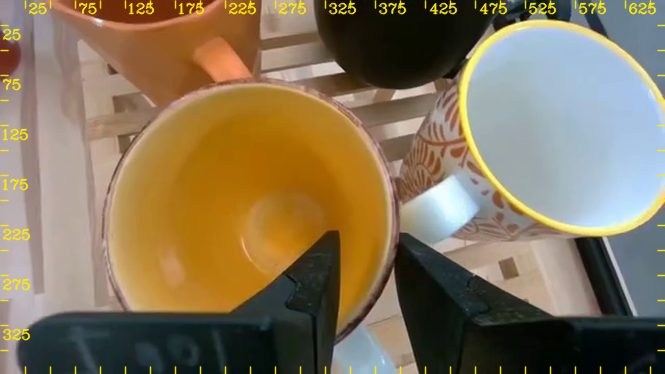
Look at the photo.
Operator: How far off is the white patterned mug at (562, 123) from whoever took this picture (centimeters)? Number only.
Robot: 14.8
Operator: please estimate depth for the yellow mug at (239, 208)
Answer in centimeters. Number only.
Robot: 14.9
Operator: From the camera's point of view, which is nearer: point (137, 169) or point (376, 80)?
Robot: point (137, 169)
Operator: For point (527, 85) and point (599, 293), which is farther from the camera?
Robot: point (599, 293)
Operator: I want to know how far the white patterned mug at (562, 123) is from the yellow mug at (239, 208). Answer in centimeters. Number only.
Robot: 14.8
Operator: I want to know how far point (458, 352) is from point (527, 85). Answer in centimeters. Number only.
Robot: 12.6
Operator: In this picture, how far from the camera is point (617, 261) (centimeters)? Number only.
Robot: 40.4
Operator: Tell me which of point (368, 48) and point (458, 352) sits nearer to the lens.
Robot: point (458, 352)
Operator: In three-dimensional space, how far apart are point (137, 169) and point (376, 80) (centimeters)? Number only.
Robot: 15.0
